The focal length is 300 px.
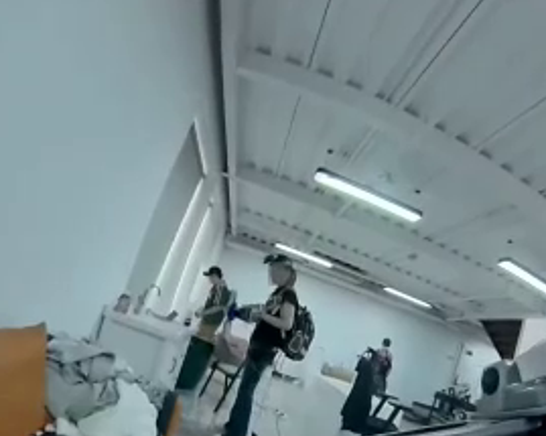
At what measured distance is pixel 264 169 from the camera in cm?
398.7

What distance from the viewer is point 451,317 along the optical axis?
4185 millimetres

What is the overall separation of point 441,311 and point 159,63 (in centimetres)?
472.4

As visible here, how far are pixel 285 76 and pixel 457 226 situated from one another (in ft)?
8.492

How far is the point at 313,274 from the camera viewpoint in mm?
4390

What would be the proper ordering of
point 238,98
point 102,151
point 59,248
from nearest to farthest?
point 59,248, point 102,151, point 238,98

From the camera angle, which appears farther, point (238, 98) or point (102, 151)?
point (238, 98)

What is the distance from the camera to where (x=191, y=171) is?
3.259 metres

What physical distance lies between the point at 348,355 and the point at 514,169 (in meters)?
3.124

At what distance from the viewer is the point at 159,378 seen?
1.602 m

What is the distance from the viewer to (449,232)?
3.583 m

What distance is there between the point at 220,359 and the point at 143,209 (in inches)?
73.95

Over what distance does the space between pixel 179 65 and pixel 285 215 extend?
9.548ft

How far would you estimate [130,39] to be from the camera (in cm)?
127.4

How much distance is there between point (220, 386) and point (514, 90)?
381.1 cm

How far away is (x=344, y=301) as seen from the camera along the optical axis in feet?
14.073

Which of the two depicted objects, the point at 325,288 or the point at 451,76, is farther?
the point at 325,288

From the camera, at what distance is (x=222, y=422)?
241.7 centimetres

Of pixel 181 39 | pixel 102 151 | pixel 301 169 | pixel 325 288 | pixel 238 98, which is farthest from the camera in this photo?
pixel 325 288

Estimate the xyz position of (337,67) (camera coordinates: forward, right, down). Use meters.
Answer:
(2.251, 0.466, -1.117)

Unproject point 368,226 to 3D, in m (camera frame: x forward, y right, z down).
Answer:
(3.968, 1.242, 0.077)

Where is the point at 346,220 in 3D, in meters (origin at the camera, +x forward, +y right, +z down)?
(3.972, 0.942, 0.009)
